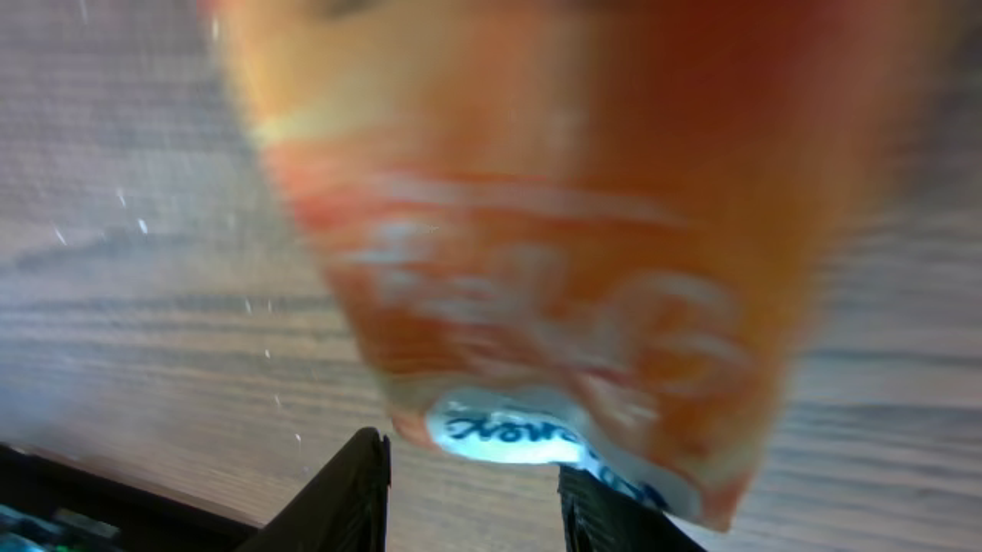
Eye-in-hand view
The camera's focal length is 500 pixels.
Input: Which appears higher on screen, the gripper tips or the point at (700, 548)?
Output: The gripper tips.
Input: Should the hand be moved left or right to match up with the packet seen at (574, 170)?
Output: Right.
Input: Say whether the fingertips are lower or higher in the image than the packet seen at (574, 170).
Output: Lower.
